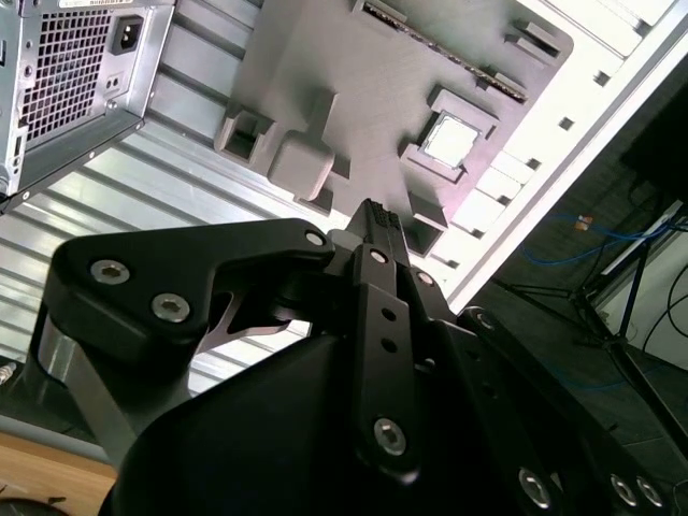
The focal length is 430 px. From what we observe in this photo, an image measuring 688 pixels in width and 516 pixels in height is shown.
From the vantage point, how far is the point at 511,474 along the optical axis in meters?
0.066

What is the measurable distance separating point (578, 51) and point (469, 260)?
0.656ft

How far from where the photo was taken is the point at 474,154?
0.358 m

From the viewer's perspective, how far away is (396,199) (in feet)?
1.264

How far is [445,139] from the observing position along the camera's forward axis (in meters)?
0.341

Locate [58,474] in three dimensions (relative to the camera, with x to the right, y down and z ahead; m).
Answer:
(-0.586, 0.451, 0.865)

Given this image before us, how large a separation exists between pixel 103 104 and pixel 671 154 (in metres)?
1.362

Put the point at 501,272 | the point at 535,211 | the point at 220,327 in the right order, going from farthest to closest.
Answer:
the point at 501,272
the point at 535,211
the point at 220,327

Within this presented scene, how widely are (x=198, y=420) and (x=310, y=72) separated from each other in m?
0.318

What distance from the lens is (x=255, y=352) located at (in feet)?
1.647

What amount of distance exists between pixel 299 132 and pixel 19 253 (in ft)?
1.264

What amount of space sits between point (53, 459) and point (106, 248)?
1028mm

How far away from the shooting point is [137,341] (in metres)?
0.069

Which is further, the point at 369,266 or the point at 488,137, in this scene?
the point at 488,137

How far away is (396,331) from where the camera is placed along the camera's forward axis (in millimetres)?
91

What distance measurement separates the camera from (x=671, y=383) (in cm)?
169.1

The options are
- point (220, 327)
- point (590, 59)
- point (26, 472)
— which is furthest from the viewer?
point (26, 472)

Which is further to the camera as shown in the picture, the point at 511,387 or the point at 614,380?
the point at 614,380

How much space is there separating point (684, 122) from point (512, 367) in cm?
140.3

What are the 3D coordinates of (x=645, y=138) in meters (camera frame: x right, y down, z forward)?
(0.852, -0.331, 1.184)

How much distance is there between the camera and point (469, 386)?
8.3cm

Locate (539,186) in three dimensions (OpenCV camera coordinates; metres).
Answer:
(0.176, -0.062, 0.380)
